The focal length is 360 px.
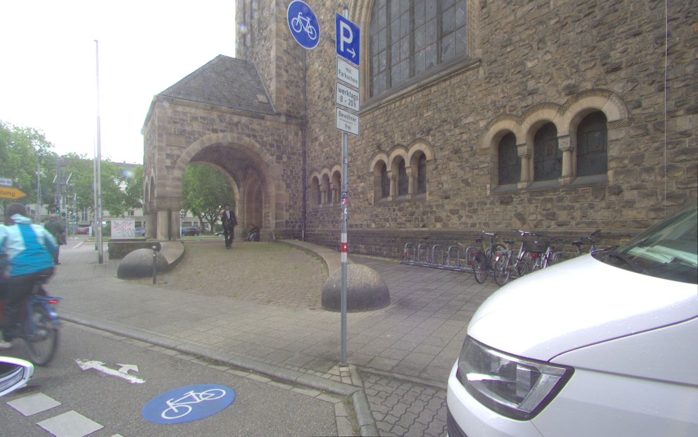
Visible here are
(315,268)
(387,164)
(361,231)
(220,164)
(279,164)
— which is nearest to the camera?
(315,268)

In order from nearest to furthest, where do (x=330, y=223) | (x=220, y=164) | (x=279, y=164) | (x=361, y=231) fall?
(x=361, y=231), (x=330, y=223), (x=279, y=164), (x=220, y=164)

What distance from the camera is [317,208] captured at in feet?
60.1

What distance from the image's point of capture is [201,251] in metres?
14.2

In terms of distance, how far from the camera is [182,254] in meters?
12.6

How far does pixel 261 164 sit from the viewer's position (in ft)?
61.7

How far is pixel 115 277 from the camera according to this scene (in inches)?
391

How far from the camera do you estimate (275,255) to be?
546 inches

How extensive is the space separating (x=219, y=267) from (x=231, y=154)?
35.3 feet

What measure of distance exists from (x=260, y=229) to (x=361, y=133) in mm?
19454

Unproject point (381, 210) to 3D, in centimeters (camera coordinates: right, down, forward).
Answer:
(126, -54, 1403)

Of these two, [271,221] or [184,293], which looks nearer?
[184,293]

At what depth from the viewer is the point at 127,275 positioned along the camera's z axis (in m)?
9.74

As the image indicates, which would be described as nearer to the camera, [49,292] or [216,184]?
[49,292]

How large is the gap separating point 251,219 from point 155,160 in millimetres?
7171

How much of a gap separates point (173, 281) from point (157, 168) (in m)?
8.34

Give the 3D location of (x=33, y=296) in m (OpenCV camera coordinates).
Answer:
(-3.84, 0.83, 4.33)

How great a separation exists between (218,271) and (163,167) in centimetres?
758

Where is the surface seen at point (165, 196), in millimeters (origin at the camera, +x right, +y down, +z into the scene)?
(-8028, -1198, 15609)

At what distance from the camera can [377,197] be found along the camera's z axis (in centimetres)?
1455

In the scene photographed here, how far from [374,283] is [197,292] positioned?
4.25 metres

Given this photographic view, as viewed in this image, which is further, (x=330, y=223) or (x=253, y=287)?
(x=330, y=223)

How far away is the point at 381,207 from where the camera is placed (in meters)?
14.1
